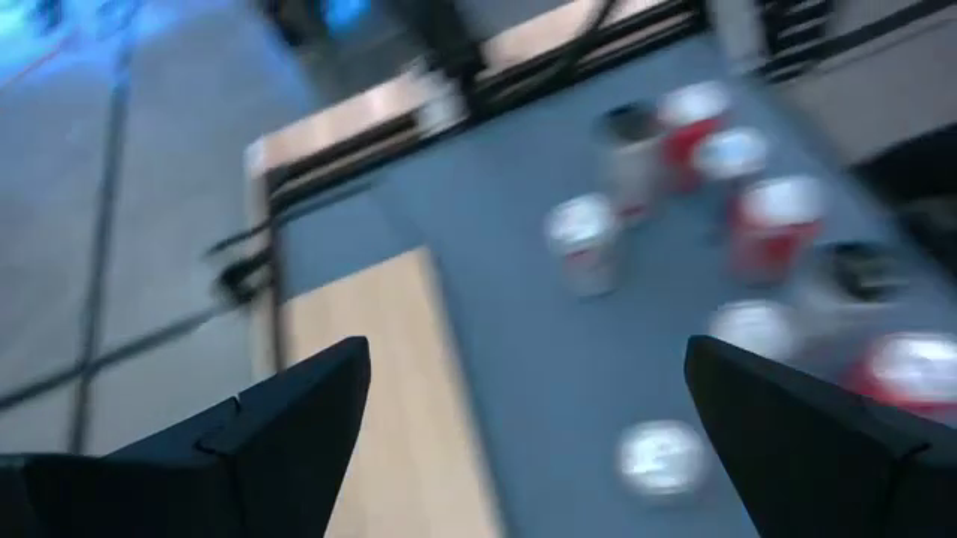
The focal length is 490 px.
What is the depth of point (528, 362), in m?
0.563
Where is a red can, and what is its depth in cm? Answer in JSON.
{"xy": [779, 206], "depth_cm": 45.0}
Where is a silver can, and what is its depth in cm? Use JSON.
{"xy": [663, 450], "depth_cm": 37.3}
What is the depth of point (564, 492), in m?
0.484
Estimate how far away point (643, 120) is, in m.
0.500
